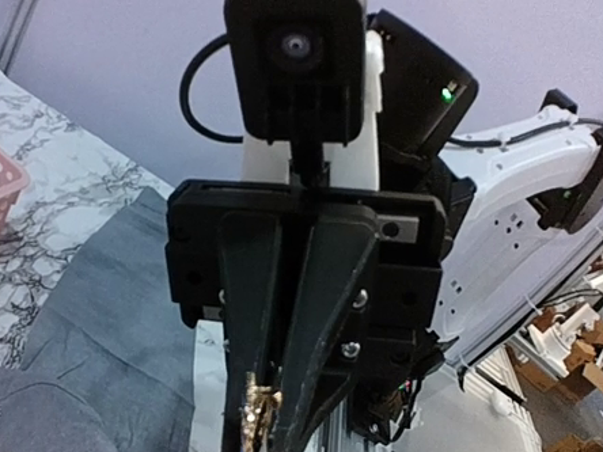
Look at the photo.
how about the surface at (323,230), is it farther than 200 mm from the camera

No.

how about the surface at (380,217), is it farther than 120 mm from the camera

Yes.

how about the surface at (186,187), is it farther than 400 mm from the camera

No.

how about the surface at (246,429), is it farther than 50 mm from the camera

Yes.

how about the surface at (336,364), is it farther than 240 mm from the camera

No.

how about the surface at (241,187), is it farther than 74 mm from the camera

Yes.

